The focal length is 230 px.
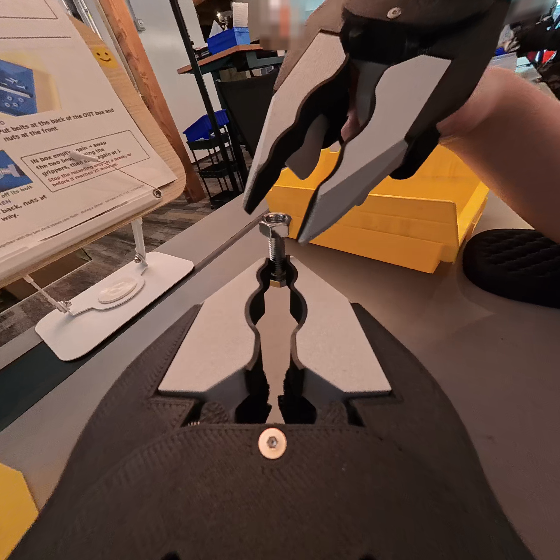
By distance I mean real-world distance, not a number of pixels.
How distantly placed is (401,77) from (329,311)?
0.114 m

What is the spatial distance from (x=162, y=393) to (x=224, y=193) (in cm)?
292.2

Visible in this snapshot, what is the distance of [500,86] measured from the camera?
156 millimetres

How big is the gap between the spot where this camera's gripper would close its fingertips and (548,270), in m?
0.298

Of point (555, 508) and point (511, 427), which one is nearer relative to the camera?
point (555, 508)

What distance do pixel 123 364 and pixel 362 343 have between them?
31.0 cm

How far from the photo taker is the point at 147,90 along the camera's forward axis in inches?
90.54

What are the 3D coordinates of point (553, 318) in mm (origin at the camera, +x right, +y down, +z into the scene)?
(262, 37, 225)

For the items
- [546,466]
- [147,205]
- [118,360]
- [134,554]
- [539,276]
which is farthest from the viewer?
[147,205]

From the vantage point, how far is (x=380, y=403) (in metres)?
0.061

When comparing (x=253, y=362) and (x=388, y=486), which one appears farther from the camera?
(x=253, y=362)

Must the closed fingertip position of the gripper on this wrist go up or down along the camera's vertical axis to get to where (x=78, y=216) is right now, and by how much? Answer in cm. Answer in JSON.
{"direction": "up", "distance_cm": 5.9}

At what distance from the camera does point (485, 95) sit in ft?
0.507

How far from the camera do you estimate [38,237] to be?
0.810 feet

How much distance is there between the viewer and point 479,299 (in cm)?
25.8

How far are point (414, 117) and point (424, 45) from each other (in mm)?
45

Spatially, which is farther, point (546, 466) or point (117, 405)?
point (546, 466)

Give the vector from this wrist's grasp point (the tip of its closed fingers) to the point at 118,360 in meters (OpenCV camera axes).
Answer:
(-0.199, 0.114, 0.138)

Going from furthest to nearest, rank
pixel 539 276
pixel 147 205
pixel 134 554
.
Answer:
pixel 147 205 → pixel 539 276 → pixel 134 554

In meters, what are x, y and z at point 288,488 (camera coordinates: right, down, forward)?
(0.001, 0.039, 0.044)

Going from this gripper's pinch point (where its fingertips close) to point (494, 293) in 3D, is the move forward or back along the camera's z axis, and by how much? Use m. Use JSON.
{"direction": "forward", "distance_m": 0.105}

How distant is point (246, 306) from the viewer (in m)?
0.094

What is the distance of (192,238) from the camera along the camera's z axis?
0.525 m

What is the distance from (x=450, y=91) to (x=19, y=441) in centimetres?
43.4

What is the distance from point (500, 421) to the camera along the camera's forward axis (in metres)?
0.174

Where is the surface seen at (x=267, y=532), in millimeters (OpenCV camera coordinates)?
(-2, 42, 39)

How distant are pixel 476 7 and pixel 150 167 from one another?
1.161ft
